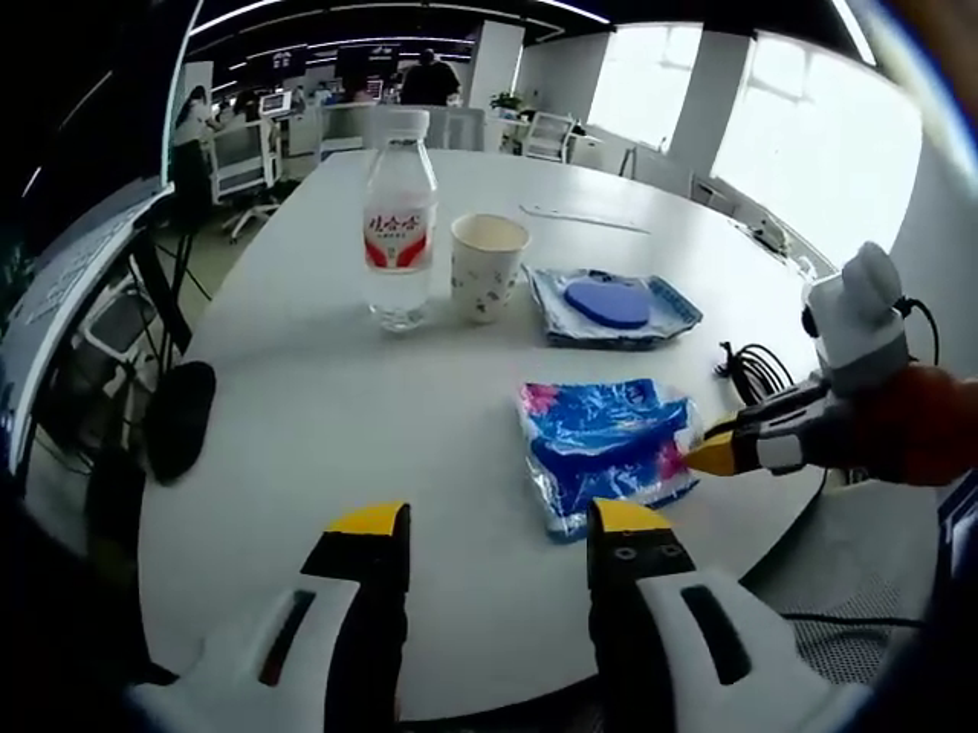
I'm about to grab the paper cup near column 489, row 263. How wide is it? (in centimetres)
5.4 cm
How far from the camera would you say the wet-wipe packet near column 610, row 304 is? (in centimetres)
33.3 cm
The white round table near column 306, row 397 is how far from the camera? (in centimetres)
20.3 cm
